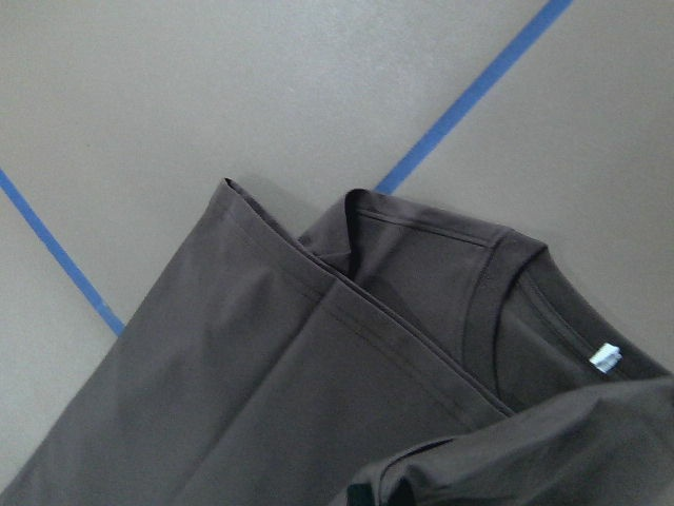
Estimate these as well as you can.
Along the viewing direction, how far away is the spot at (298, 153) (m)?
approx. 0.305 metres

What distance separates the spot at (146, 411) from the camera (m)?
approx. 0.333 metres

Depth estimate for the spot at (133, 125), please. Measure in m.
approx. 0.346 metres

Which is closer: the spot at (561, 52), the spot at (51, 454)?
the spot at (561, 52)

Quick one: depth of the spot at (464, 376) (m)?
approx. 0.274 metres

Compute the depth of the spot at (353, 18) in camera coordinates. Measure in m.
approx. 0.302 metres

